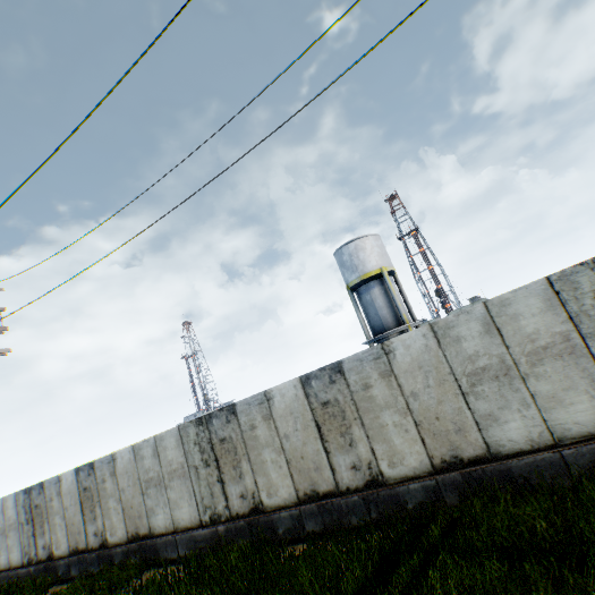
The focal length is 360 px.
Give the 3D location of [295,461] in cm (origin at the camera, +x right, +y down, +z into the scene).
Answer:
(-2, 423, 967)

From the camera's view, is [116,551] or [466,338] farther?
[116,551]

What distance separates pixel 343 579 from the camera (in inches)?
235

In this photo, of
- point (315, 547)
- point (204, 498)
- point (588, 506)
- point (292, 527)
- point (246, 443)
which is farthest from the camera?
point (204, 498)

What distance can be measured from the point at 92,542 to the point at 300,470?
981cm

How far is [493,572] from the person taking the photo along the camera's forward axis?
465 cm

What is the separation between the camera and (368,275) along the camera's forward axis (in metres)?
27.0

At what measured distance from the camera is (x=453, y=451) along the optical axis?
7613mm

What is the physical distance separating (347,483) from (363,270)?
65.1 ft

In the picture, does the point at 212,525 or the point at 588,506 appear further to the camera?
the point at 212,525

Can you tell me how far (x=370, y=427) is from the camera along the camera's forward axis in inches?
339

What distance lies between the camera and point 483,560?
17.2 feet

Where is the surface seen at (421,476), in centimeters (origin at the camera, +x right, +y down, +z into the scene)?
(271, 388, 796)

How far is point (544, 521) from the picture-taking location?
5.54m

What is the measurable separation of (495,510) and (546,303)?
3.91 m

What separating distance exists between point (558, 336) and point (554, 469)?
2.46 metres

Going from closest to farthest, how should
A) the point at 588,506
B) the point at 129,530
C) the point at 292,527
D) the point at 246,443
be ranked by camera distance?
the point at 588,506 → the point at 292,527 → the point at 246,443 → the point at 129,530

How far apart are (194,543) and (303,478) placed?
15.0 ft

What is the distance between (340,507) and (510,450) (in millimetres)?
4155

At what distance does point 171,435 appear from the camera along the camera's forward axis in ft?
39.9

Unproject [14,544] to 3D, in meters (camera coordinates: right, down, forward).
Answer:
(-12.18, 10.64, 17.13)

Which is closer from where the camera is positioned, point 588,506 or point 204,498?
point 588,506

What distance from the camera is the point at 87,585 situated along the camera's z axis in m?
12.1
